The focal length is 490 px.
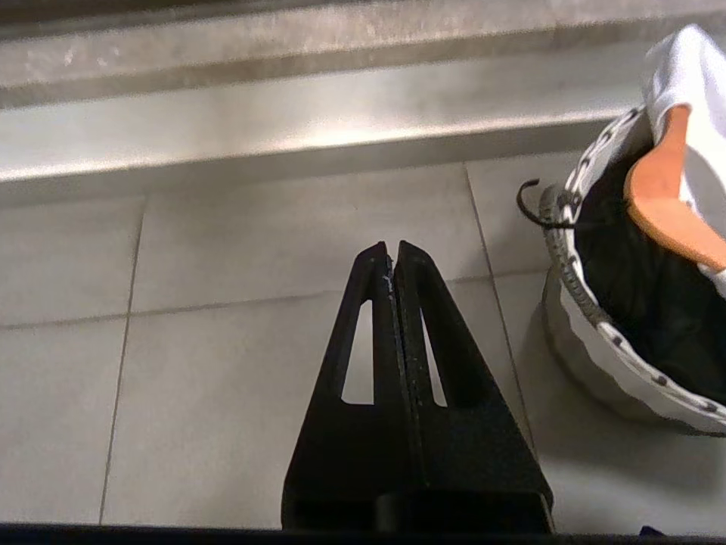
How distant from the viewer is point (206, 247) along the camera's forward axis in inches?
34.12

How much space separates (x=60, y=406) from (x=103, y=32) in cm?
56.3

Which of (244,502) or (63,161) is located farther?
(63,161)

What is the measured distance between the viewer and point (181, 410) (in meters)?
0.736

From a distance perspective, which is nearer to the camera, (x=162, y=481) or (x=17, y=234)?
(x=162, y=481)

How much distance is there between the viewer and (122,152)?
0.838 metres

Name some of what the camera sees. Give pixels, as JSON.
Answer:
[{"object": "basket", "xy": [589, 372]}]

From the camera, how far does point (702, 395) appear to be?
44.7 centimetres

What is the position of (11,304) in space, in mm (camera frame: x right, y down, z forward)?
(-600, 55, 827)

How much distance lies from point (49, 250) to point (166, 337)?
11.77 inches

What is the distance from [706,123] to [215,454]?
721 mm

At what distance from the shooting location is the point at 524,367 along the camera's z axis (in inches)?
29.40

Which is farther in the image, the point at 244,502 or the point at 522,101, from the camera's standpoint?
the point at 522,101

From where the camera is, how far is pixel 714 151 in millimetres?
494

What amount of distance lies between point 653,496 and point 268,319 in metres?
0.597

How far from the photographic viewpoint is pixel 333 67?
27.80 inches

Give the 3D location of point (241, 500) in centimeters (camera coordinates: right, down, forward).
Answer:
(-16.8, 31.6, 67.7)

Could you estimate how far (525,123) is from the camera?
0.864 meters
